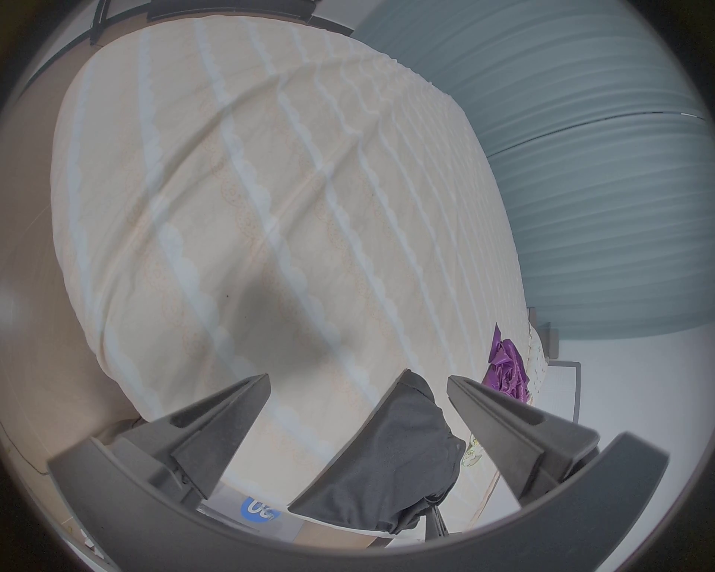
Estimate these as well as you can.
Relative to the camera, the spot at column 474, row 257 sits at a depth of 0.42 m.
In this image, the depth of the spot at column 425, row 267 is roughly 0.28 m.
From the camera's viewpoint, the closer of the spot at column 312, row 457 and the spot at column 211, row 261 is the spot at column 211, row 261.
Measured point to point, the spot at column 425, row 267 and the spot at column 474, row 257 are 0.24 m apart.
